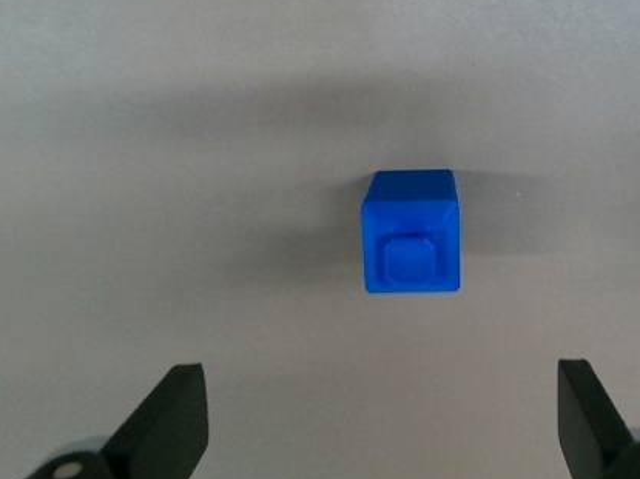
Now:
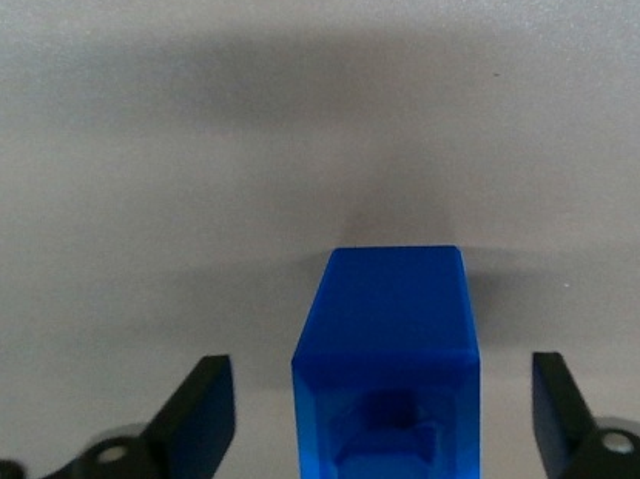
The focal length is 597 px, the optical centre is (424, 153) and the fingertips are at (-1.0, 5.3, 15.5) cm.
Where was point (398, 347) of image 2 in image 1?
[416, 200]
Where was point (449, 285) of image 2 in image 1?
[445, 182]
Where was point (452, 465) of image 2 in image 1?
[444, 266]
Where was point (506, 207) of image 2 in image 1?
[483, 146]
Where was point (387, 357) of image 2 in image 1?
[410, 203]
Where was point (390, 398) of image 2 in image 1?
[411, 222]
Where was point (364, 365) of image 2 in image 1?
[399, 206]
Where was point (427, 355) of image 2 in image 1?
[432, 202]
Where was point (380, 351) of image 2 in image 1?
[406, 201]
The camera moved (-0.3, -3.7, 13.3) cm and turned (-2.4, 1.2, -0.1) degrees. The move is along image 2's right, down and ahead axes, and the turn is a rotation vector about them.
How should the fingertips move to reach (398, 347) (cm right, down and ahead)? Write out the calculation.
In image 1: (416, 200)
Lens distortion: small
Without the rotation = (416, 200) rotated by (2.4, -1.2, 0.1) degrees = (403, 175)
Parallax in y = 175 - 347 = -172 px
Pixels from centre = 175 - 153 = 22 px
Depth = (focal length * move down - pixels from centre * move ahead) / parallax = (597 * (-3.7) - 22 * 13.3) / (-172) = (-2208.9 - 292.6) / (-172) = -2501.5 / (-172) = 14.5 cm
Right of the camera = (x - centre x) * depth / focal length = (398 - 424) * 14.5 / 597 = -0.6 cm
Down from the camera = (y - centre y) * depth / focal length = (347 - 153) * 14.5 / 597 = 4.7 cm
From the fingertips = (right, down, depth) - fingertips = (-0.6, 4.7, 14.5) - (-1.0, 5.3, 15.5) = (0.4, -0.6, -1.0) cm
If I closed now, would that point be between the fingertips? yes
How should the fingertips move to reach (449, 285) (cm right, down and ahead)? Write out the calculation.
In image 1: (445, 182)
Lens distortion: small
Without the rotation = (445, 182) rotated by (2.4, -1.2, 0.1) degrees = (432, 157)
Parallax in y = 157 - 285 = -128 px
Pixels from centre = 157 - 153 = 4 px
Depth = (focal length * move down - pixels from centre * move ahead) / parallax = (597 * (-3.7) - 4 * 13.3) / (-128) = (-2208.9 - 53.2) / (-128) = -2262.1 / (-128) = 17.7 cm
Right of the camera = (x - centre x) * depth / focal length = (449 - 424) * 17.7 / 597 = 0.7 cm
Down from the camera = (y - centre y) * depth / focal length = (285 - 153) * 17.7 / 597 = 3.9 cm
From the fingertips = (right, down, depth) - fingertips = (0.7, 3.9, 17.7) - (-1.0, 5.3, 15.5) = (1.7, -1.4, 2.2) cm
If I closed now, would that point be between the fingertips? no
